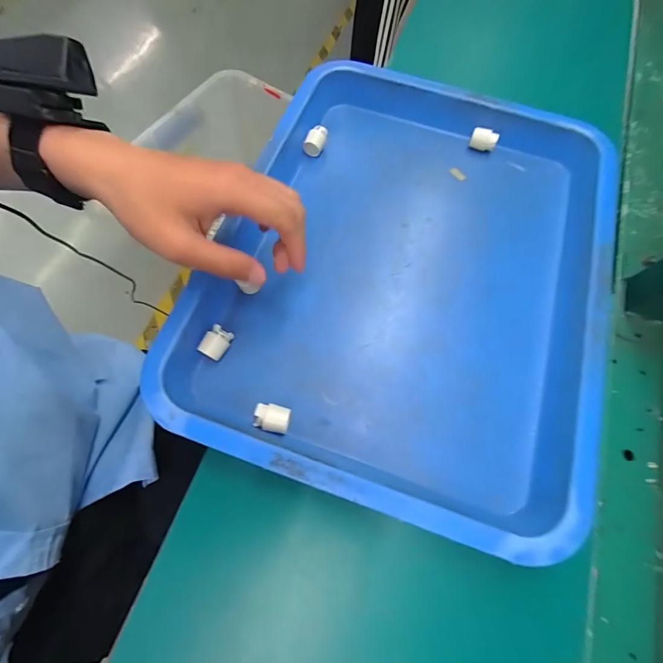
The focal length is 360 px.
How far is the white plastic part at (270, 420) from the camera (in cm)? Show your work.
Endpoints: (253, 413), (289, 422)
Physical span ≈ 3.0 cm
Span in the image = √((289 - 253)² + (422 - 413)²) = 37 px
Distance = focal length × physical span / span in the image = 360 × 3.0 / 37 = 29.2 cm
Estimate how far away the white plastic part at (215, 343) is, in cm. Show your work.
Endpoints: (221, 327), (204, 356)
Physical span ≈ 3.0 cm
Span in the image = √((221 - 204)² + (356 - 327)²) = 34 px
Distance = focal length × physical span / span in the image = 360 × 3.0 / 34 = 31.8 cm
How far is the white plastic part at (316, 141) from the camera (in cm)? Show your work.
Endpoints: (322, 126), (307, 155)
Physical span ≈ 3.7 cm
Span in the image = √((322 - 307)² + (155 - 126)²) = 33 px
Distance = focal length × physical span / span in the image = 360 × 3.7 / 33 = 40.4 cm
